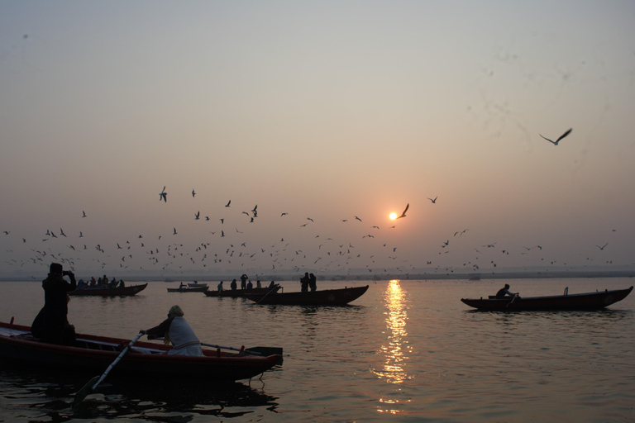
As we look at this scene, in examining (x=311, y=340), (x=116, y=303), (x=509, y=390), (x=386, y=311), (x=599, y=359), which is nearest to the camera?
(x=509, y=390)

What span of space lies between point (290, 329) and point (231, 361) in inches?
510

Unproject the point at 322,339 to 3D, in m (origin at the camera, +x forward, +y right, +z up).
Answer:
(21.28, 0.18, -5.15)

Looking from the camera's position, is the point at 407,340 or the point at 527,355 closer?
the point at 527,355

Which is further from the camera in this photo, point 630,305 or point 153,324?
point 630,305

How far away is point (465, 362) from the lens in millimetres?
15789

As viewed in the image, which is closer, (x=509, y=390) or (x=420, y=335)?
(x=509, y=390)

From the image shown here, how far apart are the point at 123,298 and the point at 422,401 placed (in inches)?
2074

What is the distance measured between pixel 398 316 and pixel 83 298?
3979 centimetres

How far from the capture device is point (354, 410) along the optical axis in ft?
34.1

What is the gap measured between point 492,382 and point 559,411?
261 cm

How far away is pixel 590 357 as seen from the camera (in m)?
16.5

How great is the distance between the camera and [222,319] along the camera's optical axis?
31250 mm

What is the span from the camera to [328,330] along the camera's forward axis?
24391 mm

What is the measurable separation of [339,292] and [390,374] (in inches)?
1046

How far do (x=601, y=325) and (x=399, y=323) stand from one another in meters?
9.81

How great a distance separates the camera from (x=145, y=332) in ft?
39.3

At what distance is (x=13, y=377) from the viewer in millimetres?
13695

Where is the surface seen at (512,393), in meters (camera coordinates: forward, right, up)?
(11.64, 4.29, -4.02)

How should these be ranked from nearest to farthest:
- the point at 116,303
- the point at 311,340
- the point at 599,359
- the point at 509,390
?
1. the point at 509,390
2. the point at 599,359
3. the point at 311,340
4. the point at 116,303

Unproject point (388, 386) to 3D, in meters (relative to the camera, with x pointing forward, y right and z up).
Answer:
(12.55, 1.68, -4.15)

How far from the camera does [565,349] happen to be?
18266 mm

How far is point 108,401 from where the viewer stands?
37.5ft
